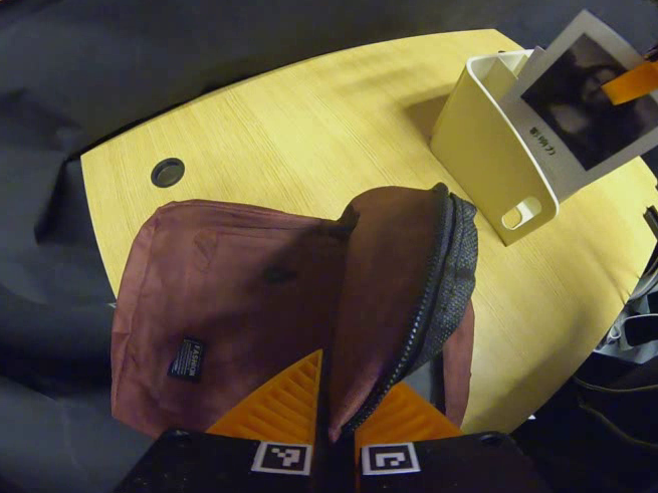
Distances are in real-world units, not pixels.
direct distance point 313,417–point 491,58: 45.4 cm
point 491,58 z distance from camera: 30.5 cm
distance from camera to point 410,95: 49.1 cm
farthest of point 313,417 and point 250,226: Point 250,226
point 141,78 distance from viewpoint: 31.0 cm
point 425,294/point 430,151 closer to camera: Point 425,294
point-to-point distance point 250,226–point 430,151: 31.0 cm
